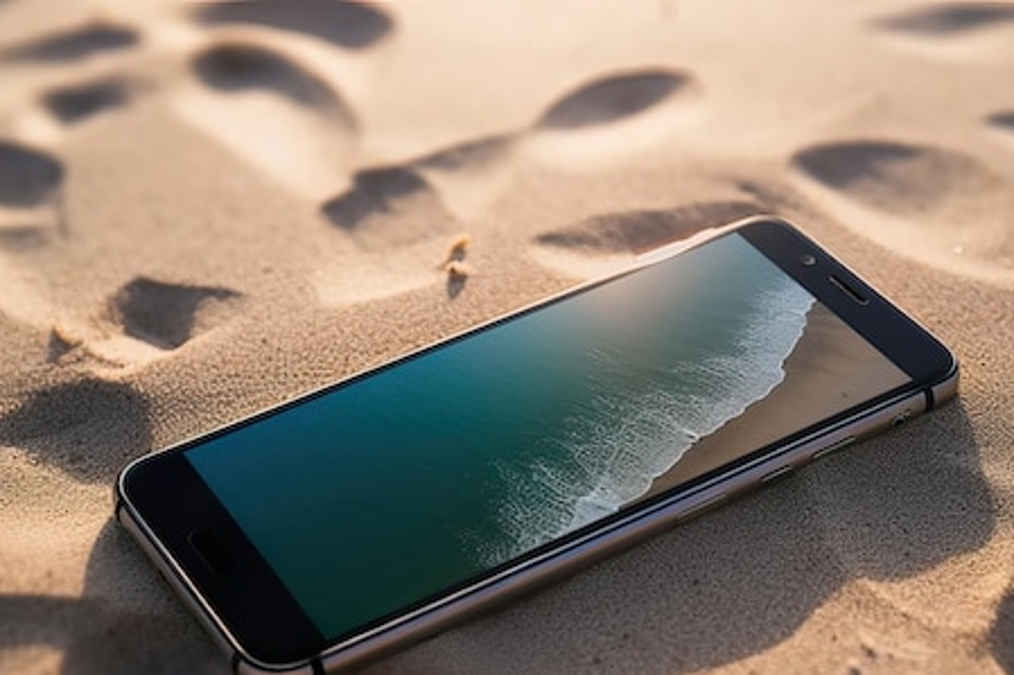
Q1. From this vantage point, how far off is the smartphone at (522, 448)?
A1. Roughly 38 cm from the viewpoint.

